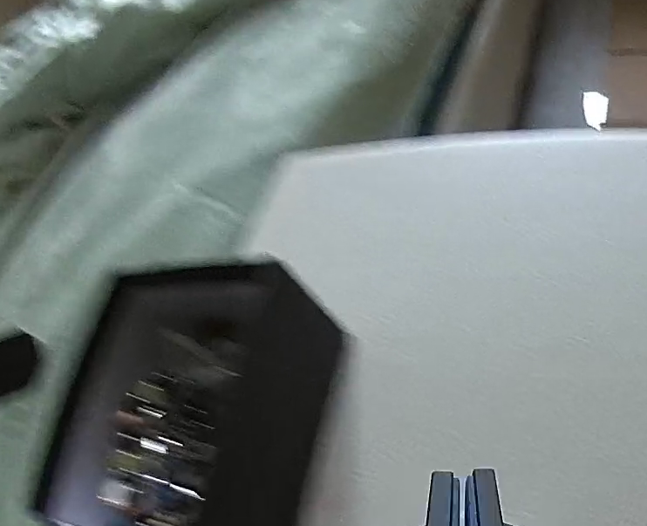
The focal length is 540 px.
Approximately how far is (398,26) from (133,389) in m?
0.390

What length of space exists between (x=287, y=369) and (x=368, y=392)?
37 mm

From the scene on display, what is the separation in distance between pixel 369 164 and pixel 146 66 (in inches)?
18.97

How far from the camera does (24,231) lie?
569mm

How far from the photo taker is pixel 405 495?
0.176 metres

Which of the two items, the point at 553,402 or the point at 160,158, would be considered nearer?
the point at 553,402

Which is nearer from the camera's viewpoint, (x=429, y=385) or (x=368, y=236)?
(x=429, y=385)

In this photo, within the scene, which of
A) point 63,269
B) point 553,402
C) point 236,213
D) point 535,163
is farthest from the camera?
point 63,269

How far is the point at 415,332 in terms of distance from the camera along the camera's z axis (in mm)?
214

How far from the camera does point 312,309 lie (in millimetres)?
210

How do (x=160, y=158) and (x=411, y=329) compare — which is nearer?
(x=411, y=329)

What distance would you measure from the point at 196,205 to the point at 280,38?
223 mm

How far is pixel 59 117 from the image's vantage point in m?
0.748

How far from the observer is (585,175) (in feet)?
0.710

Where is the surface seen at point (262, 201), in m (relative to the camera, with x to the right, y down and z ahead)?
(-0.040, -0.039, 0.342)

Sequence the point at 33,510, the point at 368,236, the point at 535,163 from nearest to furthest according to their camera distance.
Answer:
the point at 33,510
the point at 535,163
the point at 368,236

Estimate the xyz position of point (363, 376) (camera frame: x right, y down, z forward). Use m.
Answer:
(0.016, 0.046, 0.215)

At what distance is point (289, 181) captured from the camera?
1.057 feet

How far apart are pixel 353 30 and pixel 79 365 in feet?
1.162

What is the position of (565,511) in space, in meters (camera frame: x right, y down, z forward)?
(0.074, 0.078, 0.144)

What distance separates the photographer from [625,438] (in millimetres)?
146

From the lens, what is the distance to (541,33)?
3.434 feet

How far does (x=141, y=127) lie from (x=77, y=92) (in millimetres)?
276
